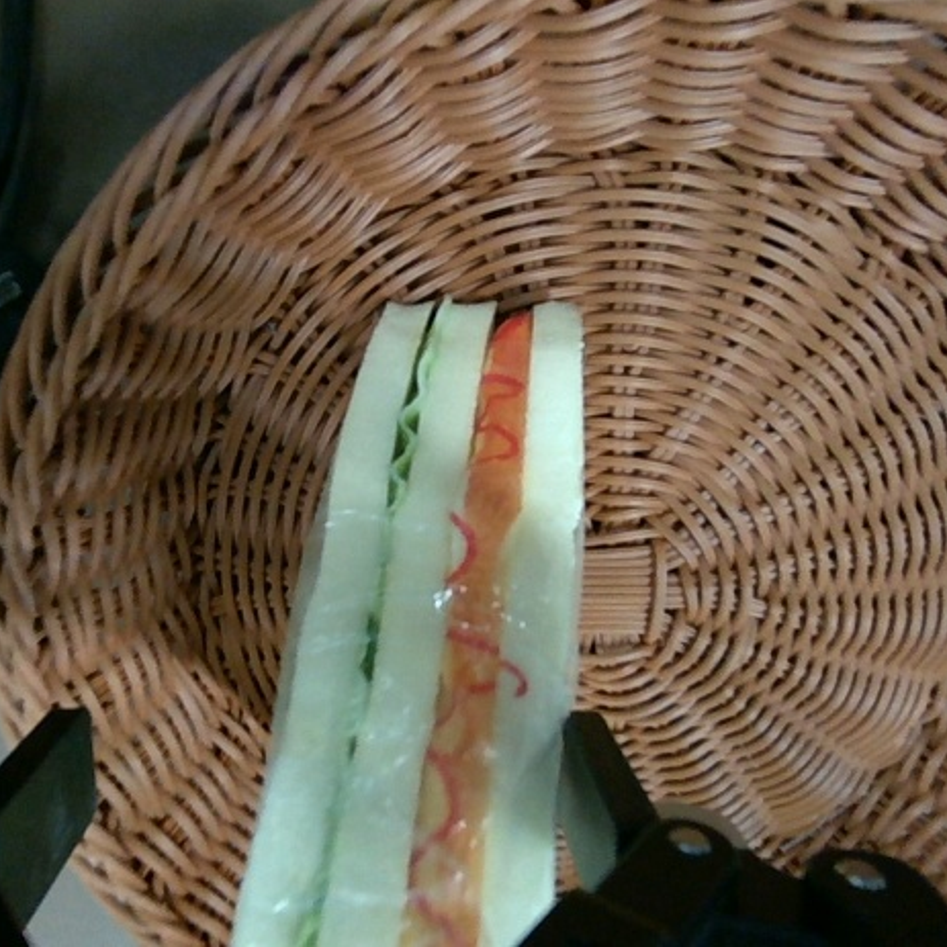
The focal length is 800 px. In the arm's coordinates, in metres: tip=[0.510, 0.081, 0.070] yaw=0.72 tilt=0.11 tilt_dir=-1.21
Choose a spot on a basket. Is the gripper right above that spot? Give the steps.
Basket: at (770, 168)
Where the gripper would land: (333, 720)
Offset right in the picture ~ 0.099 m
Offset up in the picture ~ 0.111 m
Picture right, in the arm's axes = (cos(yaw), sin(yaw)) = (cos(0.72), sin(0.72)) = (0.752, 0.659)
Picture up, in the arm's axes = (-sin(yaw), cos(yaw)) = (-0.659, 0.752)
Move = offset right * picture right + offset up * picture up = 0.099 * (0.752, 0.659) + 0.111 * (-0.659, 0.752) = (0.001, 0.149) m
Target = tip + move = (0.510, 0.081) + (0.001, 0.149) = (0.511, 0.230) m
Distance to move = sqrt(0.001**2 + 0.149**2) = 0.149 m
Lined up (within 0.02 m)? 0.149 >= 0.02, so no
